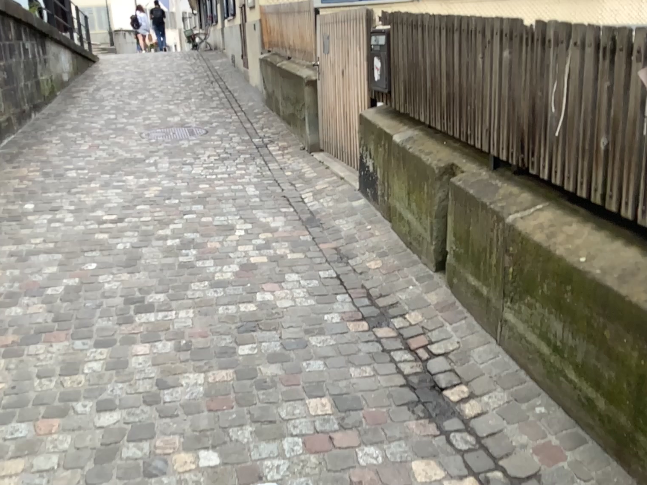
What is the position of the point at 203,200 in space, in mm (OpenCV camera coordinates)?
(-884, -312, 4915)

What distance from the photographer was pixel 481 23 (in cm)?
294

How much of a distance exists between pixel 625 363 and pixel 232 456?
1.25 metres

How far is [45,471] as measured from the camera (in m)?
2.14

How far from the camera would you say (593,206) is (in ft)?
8.15

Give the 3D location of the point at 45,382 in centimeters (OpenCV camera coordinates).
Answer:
(-110, 56, 263)

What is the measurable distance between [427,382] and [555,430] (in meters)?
0.51

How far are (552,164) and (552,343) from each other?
2.17ft

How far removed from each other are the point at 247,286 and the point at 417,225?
3.22 ft

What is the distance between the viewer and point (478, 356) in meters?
2.74

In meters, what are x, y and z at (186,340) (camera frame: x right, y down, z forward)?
(-0.60, 0.43, 2.95)

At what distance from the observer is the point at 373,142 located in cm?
445

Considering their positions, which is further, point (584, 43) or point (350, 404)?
point (350, 404)

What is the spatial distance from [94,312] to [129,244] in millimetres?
930

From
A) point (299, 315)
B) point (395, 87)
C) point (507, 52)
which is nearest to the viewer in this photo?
point (507, 52)

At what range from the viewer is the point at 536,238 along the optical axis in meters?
2.42

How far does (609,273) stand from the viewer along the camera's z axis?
210cm

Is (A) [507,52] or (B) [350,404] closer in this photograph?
(B) [350,404]

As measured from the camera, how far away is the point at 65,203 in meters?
4.87

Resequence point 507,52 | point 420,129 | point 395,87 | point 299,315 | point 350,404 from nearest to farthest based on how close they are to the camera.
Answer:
1. point 350,404
2. point 507,52
3. point 299,315
4. point 420,129
5. point 395,87

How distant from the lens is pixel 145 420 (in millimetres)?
2396

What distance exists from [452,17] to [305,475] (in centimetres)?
218
